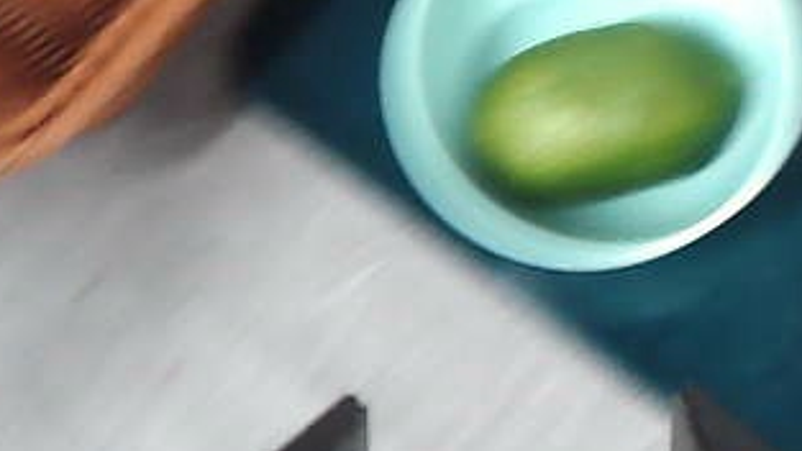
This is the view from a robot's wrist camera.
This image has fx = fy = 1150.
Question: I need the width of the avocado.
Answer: The avocado: about 5.0 cm.

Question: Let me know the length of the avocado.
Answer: Roughly 8.4 cm.

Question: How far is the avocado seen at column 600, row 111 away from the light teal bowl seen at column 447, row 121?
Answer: approx 5.2 cm

